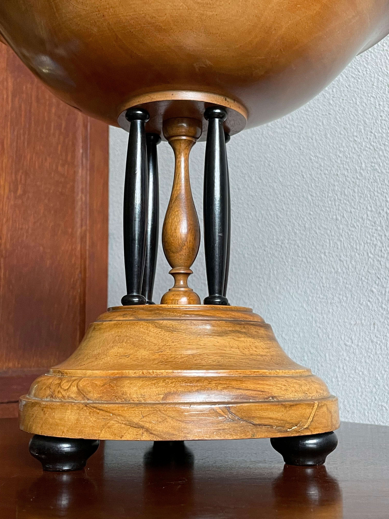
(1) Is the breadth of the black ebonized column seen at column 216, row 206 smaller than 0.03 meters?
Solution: yep
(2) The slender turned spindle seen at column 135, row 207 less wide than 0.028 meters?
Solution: yep
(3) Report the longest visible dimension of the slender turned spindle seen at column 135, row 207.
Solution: 0.124 meters
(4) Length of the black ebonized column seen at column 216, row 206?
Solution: 0.125 meters
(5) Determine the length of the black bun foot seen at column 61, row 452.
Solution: 0.037 meters
